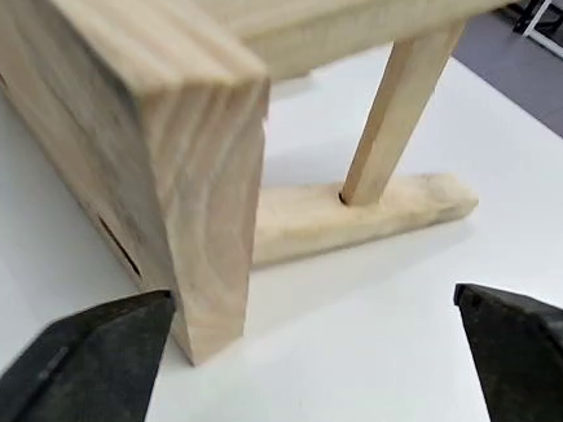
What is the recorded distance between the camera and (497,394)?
73 millimetres

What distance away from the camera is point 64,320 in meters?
0.074

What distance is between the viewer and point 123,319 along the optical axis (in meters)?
0.078

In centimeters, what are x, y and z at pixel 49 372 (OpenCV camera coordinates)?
(-3.4, 2.4, 6.1)

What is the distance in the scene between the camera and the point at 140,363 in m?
0.084

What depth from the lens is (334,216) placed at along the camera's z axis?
22.3cm

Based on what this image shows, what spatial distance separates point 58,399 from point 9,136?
22.7cm

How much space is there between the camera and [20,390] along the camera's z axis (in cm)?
5.8

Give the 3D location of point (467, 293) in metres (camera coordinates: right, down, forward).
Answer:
(0.046, 0.020, 0.091)

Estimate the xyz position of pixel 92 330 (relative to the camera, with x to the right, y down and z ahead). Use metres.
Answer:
(-0.032, 0.020, 0.069)

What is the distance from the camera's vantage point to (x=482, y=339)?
8.2 cm

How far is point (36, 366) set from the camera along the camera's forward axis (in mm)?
62

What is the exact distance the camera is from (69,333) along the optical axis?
6.9cm
